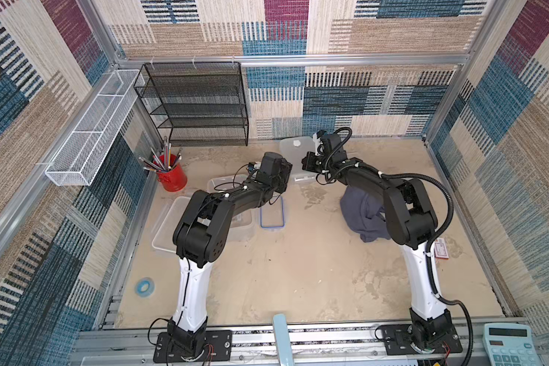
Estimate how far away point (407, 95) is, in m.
1.105
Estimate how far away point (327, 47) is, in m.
0.943
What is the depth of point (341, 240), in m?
0.939
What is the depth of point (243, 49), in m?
0.943
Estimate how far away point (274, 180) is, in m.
0.863
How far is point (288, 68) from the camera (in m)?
1.005
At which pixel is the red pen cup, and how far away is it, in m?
(172, 176), 1.012 m
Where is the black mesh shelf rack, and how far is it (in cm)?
(197, 101), 110.4 cm
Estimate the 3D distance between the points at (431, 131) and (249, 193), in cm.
90.5
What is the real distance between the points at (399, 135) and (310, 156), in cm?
54.9
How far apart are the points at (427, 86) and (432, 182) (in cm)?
66.7
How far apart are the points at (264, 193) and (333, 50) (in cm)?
54.9
